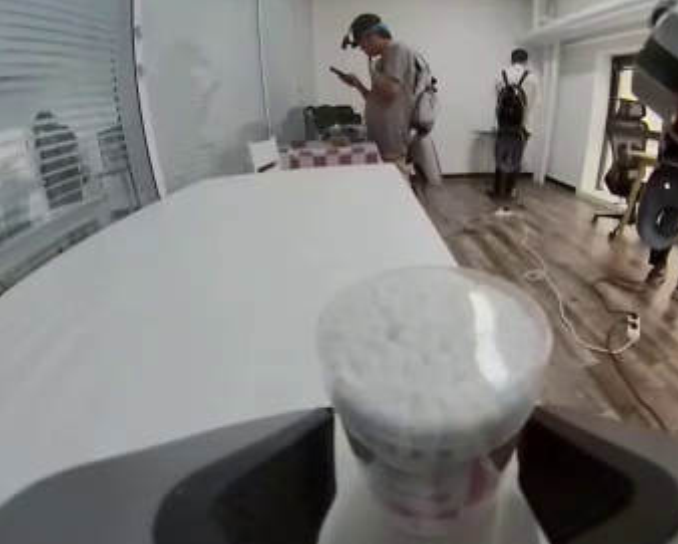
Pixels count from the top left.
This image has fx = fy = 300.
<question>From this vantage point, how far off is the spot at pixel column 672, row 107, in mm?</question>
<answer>62 mm</answer>
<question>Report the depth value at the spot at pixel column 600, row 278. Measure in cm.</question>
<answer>137.1 cm</answer>
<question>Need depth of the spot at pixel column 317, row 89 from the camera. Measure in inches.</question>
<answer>136.7 in</answer>
